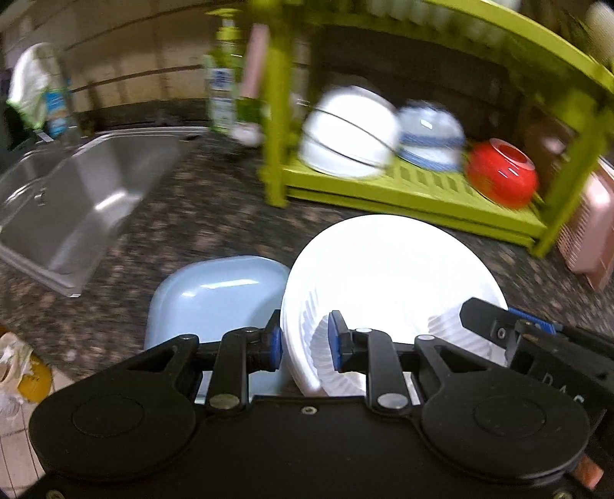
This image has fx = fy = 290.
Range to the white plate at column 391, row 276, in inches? 7 inches
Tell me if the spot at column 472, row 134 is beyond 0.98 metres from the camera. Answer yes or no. no
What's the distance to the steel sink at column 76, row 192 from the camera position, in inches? 22 inches
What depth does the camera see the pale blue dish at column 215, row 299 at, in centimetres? 26 centimetres
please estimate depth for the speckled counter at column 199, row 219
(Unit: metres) 0.36 metres
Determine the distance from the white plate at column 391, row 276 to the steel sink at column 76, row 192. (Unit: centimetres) 78 centimetres
